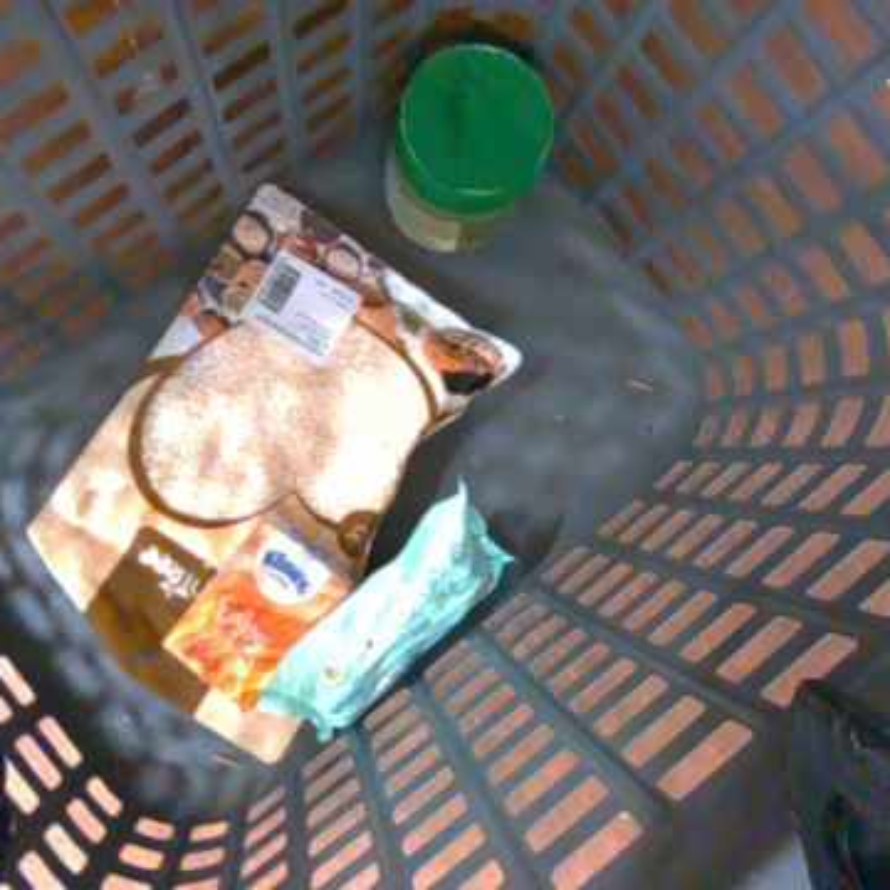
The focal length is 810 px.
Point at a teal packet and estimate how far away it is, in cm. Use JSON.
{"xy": [414, 597], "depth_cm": 34.4}
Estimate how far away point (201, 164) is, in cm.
33.1
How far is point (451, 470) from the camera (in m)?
0.409
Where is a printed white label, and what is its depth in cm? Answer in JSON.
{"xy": [305, 305], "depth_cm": 39.3}
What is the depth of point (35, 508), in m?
0.389
